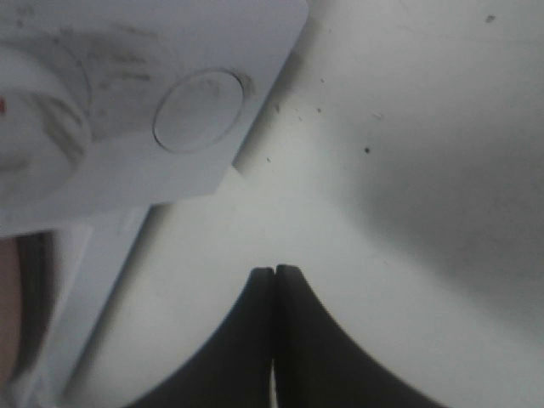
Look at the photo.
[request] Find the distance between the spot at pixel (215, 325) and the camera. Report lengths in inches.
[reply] 9.1 inches
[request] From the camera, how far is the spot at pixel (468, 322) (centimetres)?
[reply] 13.9 centimetres
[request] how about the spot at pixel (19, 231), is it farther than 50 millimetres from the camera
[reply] yes
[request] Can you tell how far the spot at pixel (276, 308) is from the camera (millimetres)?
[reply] 98 millimetres
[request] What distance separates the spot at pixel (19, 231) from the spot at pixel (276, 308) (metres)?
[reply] 0.089 metres
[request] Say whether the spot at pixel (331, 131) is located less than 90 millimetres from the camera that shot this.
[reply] no
